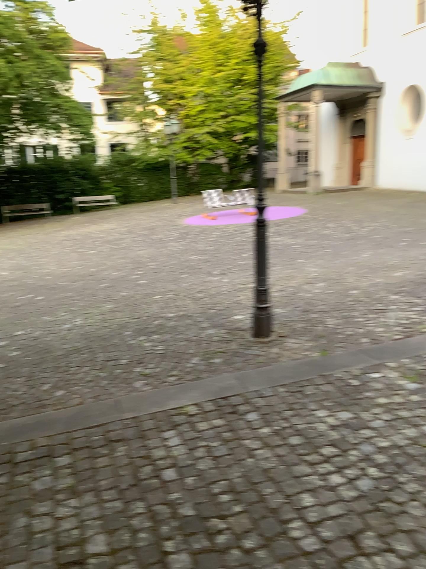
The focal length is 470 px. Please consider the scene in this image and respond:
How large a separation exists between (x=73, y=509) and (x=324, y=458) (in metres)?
1.26

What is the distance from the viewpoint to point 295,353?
4020 mm

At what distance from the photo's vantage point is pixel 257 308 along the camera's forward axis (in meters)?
4.53

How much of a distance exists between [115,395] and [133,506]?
1467 mm

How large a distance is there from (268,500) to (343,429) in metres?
0.74

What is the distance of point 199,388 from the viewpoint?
135 inches

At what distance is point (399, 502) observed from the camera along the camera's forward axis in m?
2.10

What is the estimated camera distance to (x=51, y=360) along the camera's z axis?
4434 millimetres

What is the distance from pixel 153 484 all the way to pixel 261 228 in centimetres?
263

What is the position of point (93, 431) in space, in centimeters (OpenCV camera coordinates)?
(-73, 90, 288)

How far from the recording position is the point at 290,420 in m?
2.85

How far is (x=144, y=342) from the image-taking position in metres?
4.70

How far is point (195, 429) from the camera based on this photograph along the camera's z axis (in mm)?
2820

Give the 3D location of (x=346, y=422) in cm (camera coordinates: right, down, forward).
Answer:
(77, 82, 277)

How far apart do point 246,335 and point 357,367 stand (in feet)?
4.36

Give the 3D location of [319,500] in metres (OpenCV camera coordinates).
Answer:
(0.48, 0.98, 2.14)

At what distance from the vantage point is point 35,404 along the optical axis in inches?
142

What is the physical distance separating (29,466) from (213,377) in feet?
4.91
